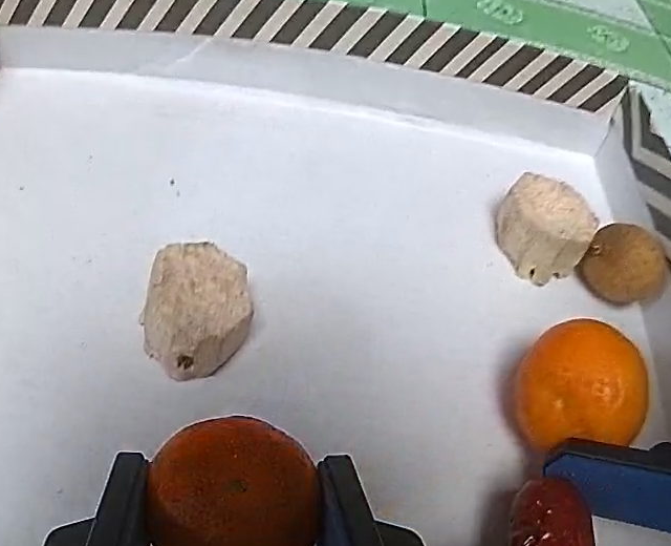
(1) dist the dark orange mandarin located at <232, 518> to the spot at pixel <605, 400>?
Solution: 0.085 m
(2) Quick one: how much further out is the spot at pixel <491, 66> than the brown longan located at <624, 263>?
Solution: 0.031 m
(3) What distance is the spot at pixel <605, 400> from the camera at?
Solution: 0.133 m
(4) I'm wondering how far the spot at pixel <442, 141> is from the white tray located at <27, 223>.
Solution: 0.135 m
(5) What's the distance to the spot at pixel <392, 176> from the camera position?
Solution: 0.200 m
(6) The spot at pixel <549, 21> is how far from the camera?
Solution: 0.297 m
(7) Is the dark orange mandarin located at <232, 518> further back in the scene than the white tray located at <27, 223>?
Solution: no
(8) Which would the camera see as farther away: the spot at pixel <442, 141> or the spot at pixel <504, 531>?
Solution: the spot at pixel <442, 141>
